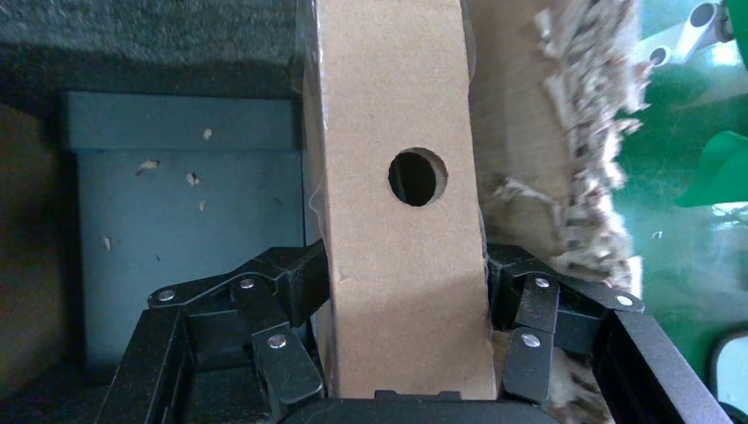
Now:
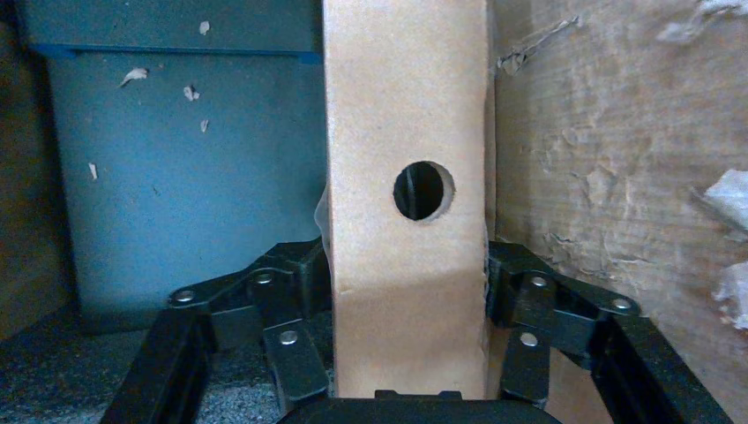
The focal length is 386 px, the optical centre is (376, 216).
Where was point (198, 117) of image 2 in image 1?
[197, 199]
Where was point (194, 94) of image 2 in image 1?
[195, 180]
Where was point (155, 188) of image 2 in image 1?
[158, 257]
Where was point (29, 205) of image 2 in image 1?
[52, 273]
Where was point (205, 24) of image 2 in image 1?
[208, 131]
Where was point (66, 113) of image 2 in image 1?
[89, 197]
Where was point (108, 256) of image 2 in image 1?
[114, 315]
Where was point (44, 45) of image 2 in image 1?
[79, 148]
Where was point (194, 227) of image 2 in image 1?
hidden
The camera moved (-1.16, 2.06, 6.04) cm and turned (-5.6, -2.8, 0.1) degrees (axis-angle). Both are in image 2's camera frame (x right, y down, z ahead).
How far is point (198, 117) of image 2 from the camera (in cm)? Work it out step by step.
Match in image 1: (197, 199)
Lens distortion: small
With the camera's turn undone = (197, 199) rotated by (5.6, 2.8, -0.1) degrees = (218, 162)
Disparity in y = 162 − 117 = 45 px
Pixels from centre = 162 − 216 = -54 px
Depth = (focal length × move down − pixels from centre × move ahead) / disparity = (386 × 2.06 − (-54) × 6.04) / 45 = (795.16 − (-326.16)) / 45 = 1121.32 / 45 = 24.9 cm
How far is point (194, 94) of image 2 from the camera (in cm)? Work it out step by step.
Match in image 1: (195, 180)
Lens distortion: small
With the camera's turn undone = (195, 180) rotated by (5.6, 2.8, -0.1) degrees = (215, 143)
Disparity in y = 143 − 94 = 49 px
Pixels from centre = 143 − 216 = -73 px
Depth = (focal length × move down − pixels from centre × move ahead) / disparity = (386 × 2.06 − (-73) × 6.04) / 49 = (795.16 − (-440.92)) / 49 = 1236.08 / 49 = 25.2 cm
